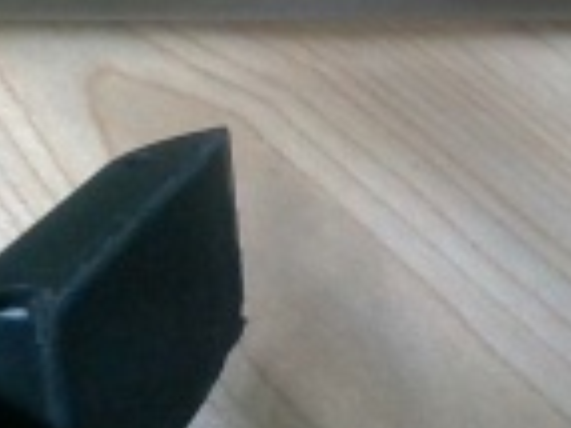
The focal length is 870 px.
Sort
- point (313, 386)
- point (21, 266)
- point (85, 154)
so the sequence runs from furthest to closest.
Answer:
point (85, 154), point (313, 386), point (21, 266)

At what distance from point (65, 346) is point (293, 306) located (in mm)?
50

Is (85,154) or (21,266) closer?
(21,266)

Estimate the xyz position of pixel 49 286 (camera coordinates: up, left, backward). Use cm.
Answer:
(-0.5, 1.6, -6.9)

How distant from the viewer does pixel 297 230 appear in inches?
4.76

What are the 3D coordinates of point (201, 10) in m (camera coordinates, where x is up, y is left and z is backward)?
(0.030, 0.012, -0.134)

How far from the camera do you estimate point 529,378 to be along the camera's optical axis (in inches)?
4.15

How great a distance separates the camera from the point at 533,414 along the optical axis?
0.103 m

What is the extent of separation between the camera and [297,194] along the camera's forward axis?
0.404 ft

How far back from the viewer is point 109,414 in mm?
74

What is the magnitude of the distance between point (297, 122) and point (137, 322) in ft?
0.189

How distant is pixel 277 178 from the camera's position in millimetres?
125

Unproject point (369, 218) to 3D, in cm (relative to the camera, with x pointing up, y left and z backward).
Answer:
(-0.1, -1.2, -12.0)

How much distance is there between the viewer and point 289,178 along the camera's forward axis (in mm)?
125

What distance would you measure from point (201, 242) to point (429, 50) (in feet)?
0.194

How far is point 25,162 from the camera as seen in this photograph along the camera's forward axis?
0.439ft

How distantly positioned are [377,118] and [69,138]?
44 millimetres

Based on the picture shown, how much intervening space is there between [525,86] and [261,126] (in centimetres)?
3.9

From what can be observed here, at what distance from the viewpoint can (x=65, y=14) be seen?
0.458 feet

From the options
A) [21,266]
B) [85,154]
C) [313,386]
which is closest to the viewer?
[21,266]

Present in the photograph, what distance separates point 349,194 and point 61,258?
0.055m
